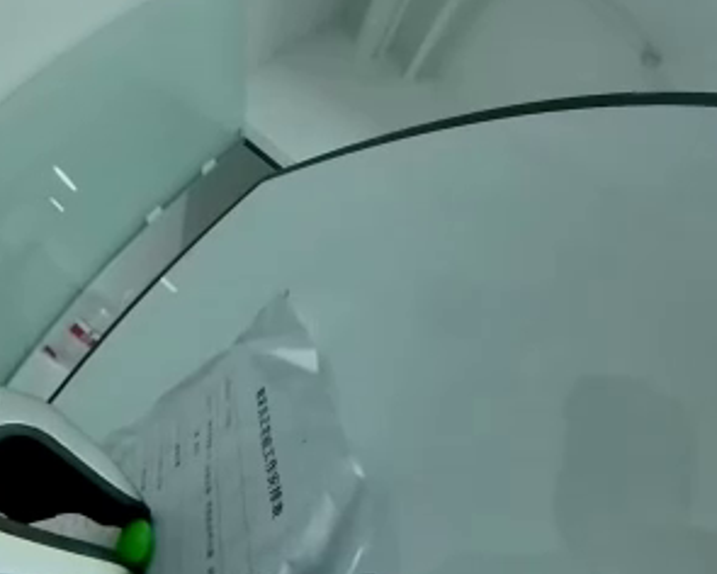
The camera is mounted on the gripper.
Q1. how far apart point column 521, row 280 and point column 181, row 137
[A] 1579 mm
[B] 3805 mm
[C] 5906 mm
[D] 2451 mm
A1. A

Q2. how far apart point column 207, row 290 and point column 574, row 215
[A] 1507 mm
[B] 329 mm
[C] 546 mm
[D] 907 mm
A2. B

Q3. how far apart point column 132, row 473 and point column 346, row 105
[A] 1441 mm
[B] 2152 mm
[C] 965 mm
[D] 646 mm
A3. B

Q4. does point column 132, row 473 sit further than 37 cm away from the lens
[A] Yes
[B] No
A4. B

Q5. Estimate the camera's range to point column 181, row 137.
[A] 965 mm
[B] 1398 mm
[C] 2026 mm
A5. B

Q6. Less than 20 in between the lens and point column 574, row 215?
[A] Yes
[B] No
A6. A

